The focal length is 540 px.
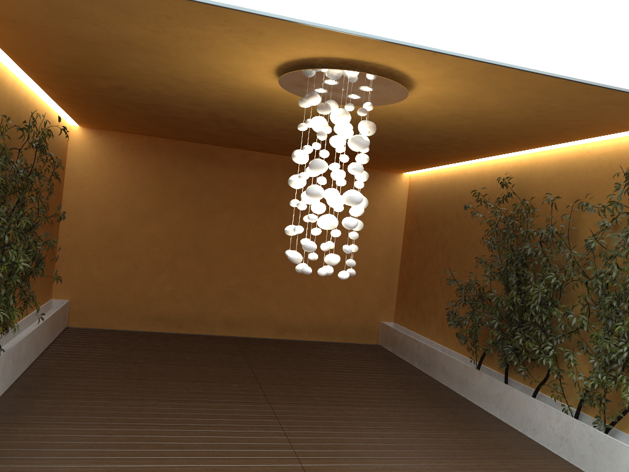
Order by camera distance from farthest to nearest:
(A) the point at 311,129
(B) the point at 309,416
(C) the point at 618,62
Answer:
(A) the point at 311,129, (B) the point at 309,416, (C) the point at 618,62

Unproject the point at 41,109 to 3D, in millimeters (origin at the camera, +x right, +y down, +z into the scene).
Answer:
(-3173, -1474, 6331)

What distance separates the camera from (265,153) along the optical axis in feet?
29.0

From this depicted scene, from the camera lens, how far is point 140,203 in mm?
8366

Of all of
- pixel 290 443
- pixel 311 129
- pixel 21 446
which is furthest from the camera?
pixel 311 129

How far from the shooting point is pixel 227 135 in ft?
24.5

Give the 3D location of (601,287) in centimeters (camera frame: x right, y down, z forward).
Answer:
(247, 44, 470)

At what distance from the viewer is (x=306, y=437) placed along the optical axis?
4.79 meters

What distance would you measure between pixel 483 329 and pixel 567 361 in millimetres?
1503

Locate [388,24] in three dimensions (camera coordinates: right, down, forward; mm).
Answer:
(442, -1262, 3250)

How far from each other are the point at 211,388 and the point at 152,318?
2.95 m

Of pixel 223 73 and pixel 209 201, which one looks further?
pixel 209 201

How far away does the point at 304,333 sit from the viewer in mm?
9096

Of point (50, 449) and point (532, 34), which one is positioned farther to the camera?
point (50, 449)

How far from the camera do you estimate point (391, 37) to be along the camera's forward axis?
10.7 ft

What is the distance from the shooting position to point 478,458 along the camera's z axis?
475cm

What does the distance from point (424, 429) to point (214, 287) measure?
4.42 meters

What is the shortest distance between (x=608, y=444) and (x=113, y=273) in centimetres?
677

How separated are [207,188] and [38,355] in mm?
3458

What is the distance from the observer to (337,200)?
442 cm

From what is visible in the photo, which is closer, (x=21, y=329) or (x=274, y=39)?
(x=274, y=39)

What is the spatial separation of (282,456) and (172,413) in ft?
4.12

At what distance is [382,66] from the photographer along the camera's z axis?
376cm
